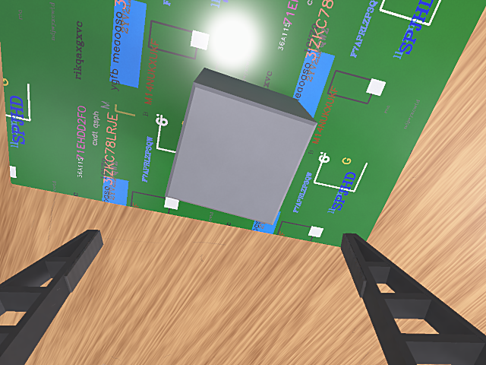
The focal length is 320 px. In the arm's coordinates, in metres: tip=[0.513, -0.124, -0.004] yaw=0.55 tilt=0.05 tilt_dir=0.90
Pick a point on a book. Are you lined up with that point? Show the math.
Book: at (146, 60)
Going straight down, the gripper lands at: (223, 199)
Offset right in the picture ≈ -0.041 m
Offset up in the picture ≈ 0.054 m
Picture right, in the arm's axes = (cos(yaw), sin(yaw)) = (cos(0.55), sin(0.55)) = (0.853, 0.523)
Picture up, in the arm's axes = (-sin(yaw), cos(yaw)) = (-0.523, 0.853)
Move = offset right · picture right + offset up · picture up = -0.041 · (0.853, 0.523) + 0.054 · (-0.523, 0.853) = (-0.063, 0.025) m
Target = tip + move = (0.513, -0.124) + (-0.063, 0.025) = (0.450, -0.099) m
Length of the move = √((-0.063)² + 0.025²) = 0.068 m
Lined up (within 0.02 m)? 0.068 ≥ 0.02, so no
